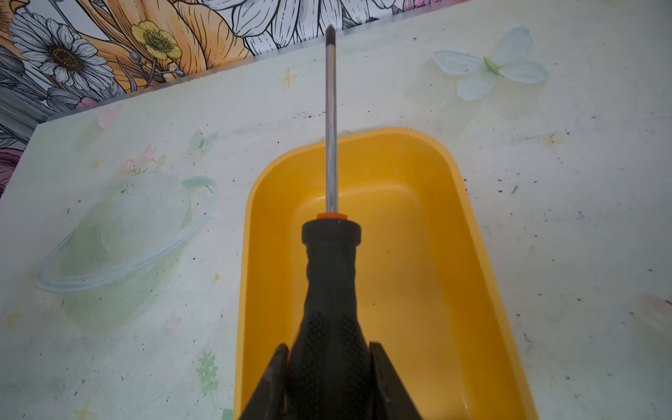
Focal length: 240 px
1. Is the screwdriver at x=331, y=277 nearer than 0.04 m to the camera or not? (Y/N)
N
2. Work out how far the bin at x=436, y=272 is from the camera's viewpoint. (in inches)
8.0 in
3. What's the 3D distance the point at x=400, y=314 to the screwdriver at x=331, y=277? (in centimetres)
13.7 cm
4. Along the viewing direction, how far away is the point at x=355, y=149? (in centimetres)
20.1 cm
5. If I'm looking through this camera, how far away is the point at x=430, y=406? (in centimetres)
17.5 cm
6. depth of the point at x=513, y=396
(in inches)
4.9 in
